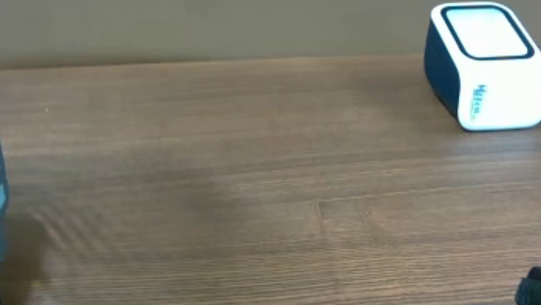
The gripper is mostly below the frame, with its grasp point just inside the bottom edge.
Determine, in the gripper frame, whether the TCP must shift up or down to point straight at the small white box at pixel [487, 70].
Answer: Down.
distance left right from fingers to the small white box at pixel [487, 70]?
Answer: Right by 201 mm.
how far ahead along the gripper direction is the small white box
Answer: 353 mm.
